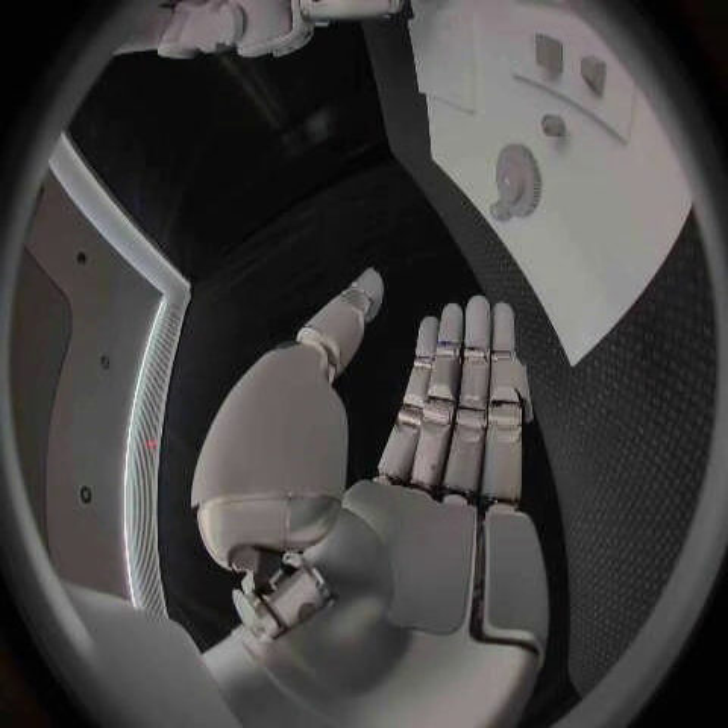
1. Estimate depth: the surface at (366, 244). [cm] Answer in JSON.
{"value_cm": 84.5}
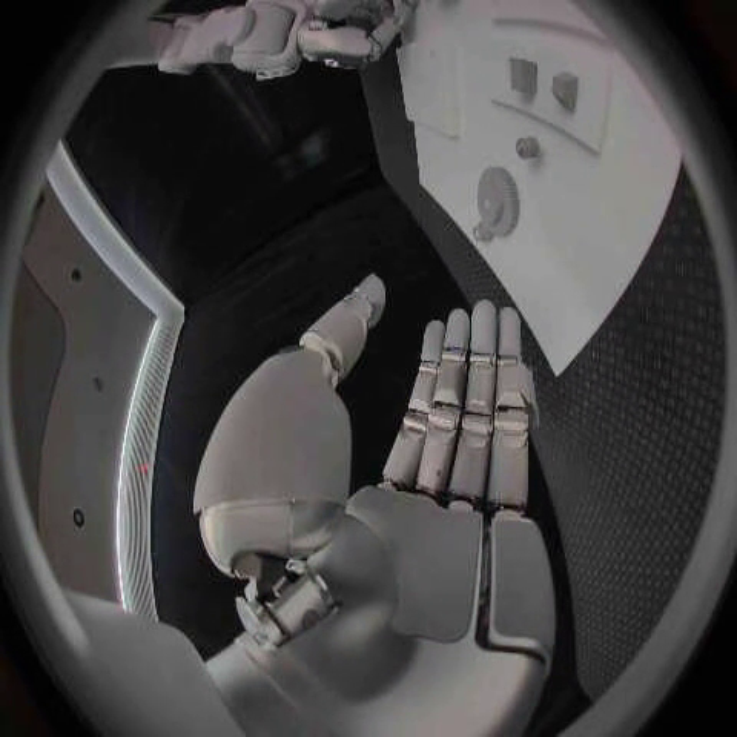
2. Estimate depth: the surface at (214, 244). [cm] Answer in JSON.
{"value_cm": 100.2}
